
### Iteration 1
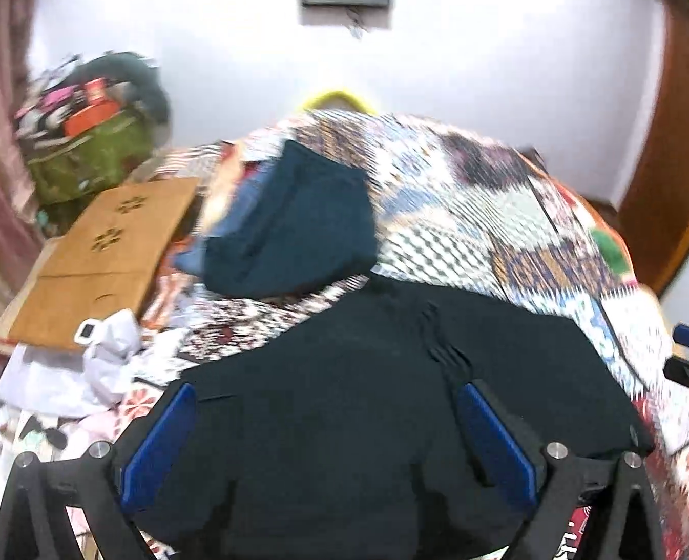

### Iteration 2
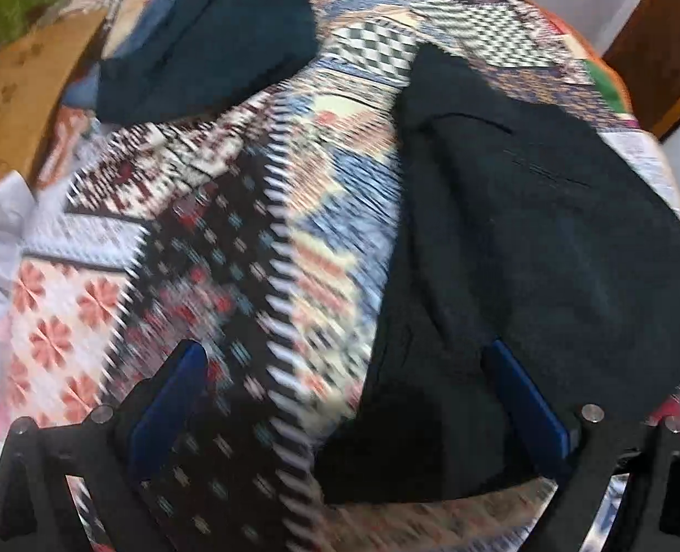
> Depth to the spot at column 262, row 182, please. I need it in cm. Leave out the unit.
17.3
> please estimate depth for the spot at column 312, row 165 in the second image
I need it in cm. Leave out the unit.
17.4
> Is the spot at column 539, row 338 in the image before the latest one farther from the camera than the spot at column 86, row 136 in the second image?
No.
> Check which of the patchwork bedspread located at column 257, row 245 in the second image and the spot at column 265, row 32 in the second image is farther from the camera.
spot at column 265, row 32 in the second image
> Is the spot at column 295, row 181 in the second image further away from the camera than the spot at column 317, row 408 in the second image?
Yes.
